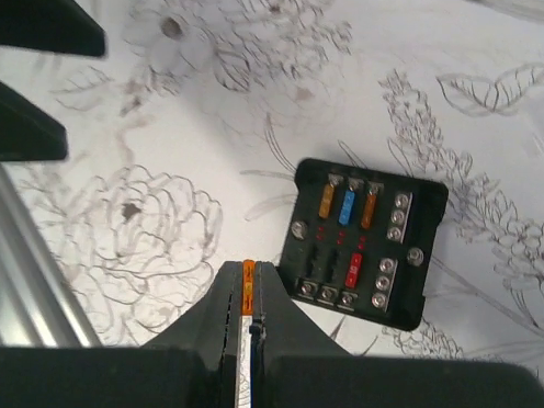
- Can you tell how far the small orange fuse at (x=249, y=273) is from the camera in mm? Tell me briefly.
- Roughly 130 millimetres from the viewpoint.
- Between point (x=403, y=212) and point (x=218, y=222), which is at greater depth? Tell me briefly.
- Point (x=218, y=222) is deeper.
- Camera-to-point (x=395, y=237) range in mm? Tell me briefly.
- Roughly 250 millimetres.
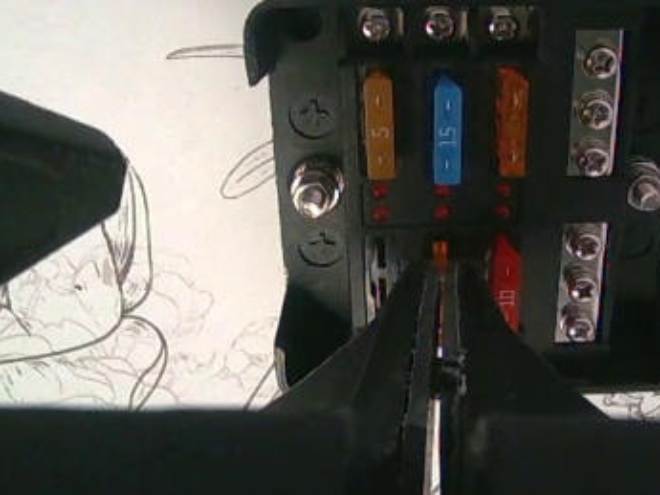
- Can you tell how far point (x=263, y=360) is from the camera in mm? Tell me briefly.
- Roughly 202 millimetres from the viewpoint.
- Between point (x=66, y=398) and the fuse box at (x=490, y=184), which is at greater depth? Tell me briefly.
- Point (x=66, y=398) is deeper.
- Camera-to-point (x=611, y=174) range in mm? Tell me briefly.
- Roughly 144 millimetres.
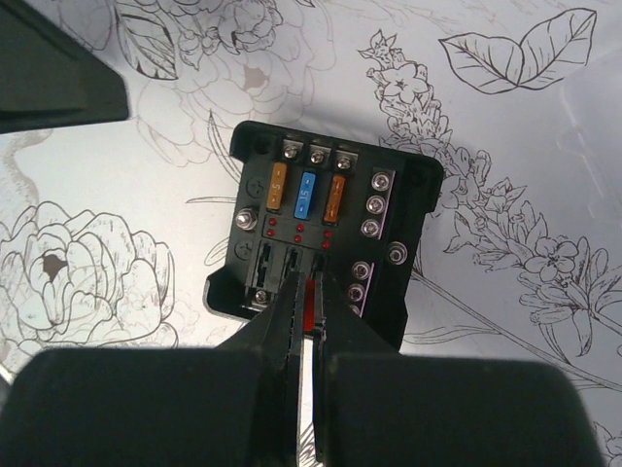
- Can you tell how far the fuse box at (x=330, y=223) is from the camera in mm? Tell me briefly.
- Roughly 165 millimetres from the viewpoint.
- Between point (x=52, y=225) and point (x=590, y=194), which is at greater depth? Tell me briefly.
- Point (x=52, y=225) is deeper.
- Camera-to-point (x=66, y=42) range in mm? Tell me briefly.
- Roughly 98 millimetres.
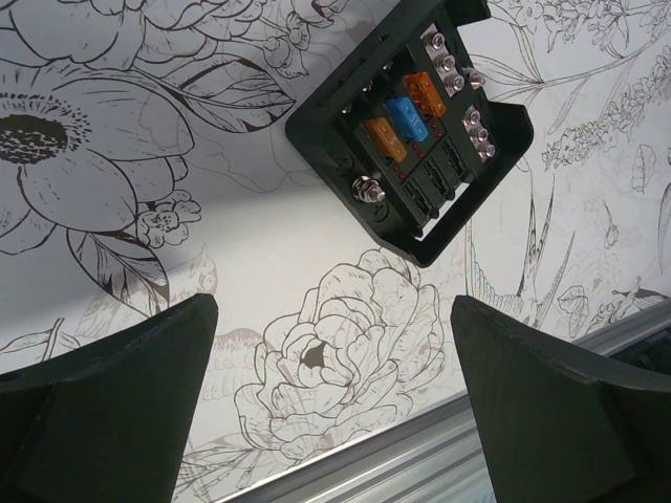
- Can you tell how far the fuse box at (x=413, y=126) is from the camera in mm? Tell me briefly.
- Roughly 158 millimetres from the viewpoint.
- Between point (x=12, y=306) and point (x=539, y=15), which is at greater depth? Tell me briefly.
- Point (x=539, y=15) is deeper.
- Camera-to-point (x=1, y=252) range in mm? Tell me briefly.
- Roughly 133 millimetres.
